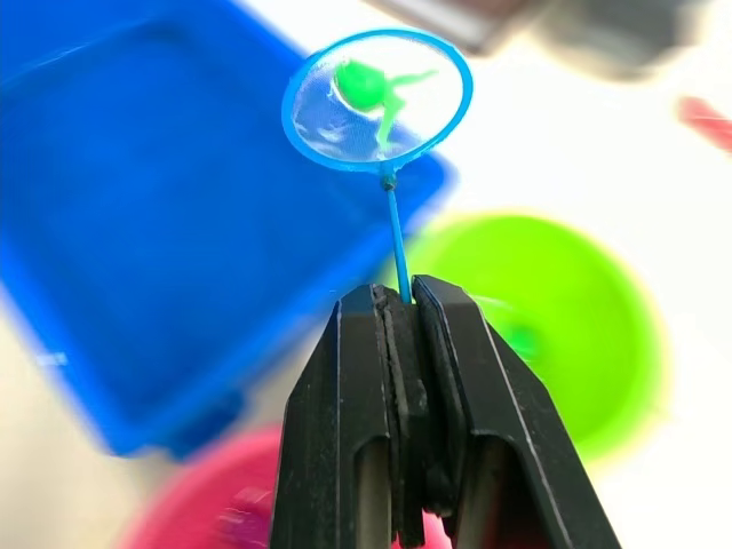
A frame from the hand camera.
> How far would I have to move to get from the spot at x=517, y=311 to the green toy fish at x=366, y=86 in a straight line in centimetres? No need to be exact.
14
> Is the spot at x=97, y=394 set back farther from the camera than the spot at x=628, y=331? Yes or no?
No
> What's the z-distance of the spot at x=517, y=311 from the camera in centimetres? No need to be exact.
25
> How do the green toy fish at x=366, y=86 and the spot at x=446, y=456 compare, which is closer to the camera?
spot at x=446, y=456
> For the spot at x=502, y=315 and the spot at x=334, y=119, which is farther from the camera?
spot at x=502, y=315
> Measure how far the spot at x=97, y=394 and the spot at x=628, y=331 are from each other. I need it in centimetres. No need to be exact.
22
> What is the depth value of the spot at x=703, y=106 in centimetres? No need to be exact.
39
